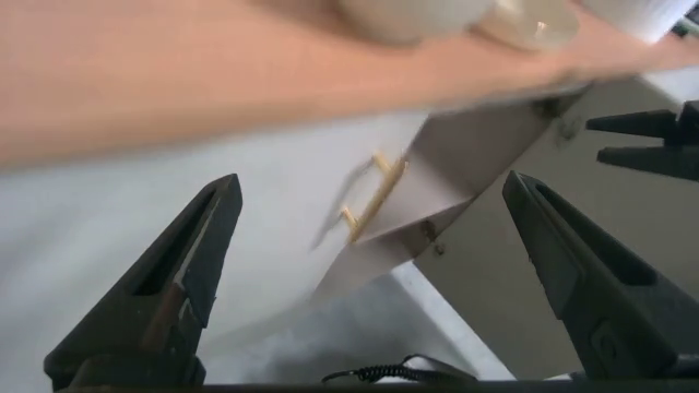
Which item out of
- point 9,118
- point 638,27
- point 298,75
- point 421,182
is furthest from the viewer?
point 421,182

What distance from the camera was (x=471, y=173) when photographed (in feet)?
2.571

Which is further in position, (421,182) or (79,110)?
(421,182)

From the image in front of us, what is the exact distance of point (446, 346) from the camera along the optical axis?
1.007 meters

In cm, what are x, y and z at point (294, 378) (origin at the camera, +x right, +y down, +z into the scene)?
(-12.8, 41.6, 82.8)

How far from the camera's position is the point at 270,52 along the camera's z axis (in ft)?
0.701

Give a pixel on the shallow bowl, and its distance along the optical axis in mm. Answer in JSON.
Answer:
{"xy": [530, 22], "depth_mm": 381}

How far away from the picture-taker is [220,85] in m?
0.178

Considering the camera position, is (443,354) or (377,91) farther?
(443,354)

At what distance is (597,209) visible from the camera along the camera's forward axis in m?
0.587

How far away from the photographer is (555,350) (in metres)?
0.751

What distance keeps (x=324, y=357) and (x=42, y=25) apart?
85.9 cm

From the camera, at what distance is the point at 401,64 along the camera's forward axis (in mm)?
258

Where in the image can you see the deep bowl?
(410, 16)

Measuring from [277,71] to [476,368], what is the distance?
3.445ft

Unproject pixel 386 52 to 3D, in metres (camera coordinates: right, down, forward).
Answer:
(0.028, -0.110, 0.263)

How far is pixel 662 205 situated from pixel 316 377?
0.757 metres

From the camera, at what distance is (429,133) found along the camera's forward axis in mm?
853

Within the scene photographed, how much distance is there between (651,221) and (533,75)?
37.9 cm
